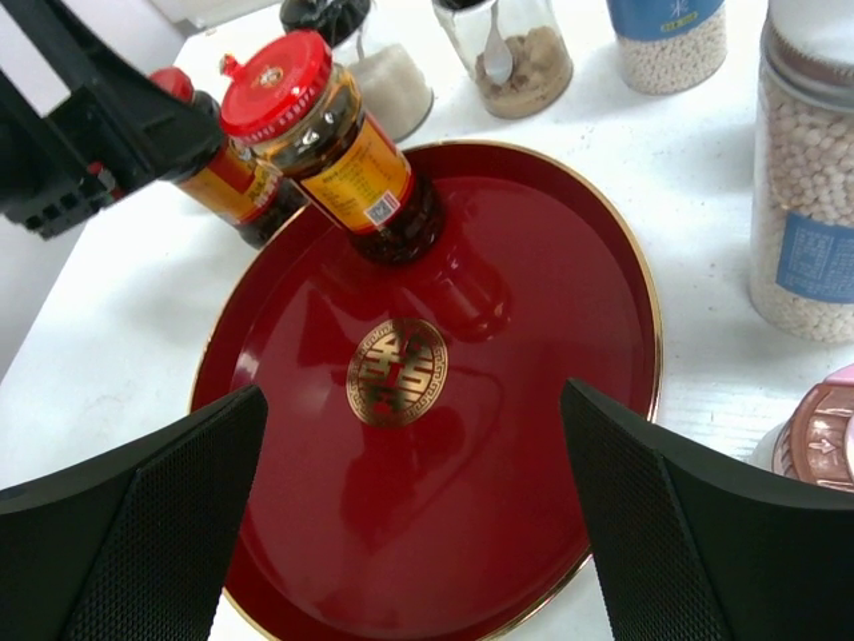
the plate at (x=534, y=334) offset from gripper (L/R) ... Right by 0.062 m
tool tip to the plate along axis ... 0.096 m
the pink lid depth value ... 0.123 m
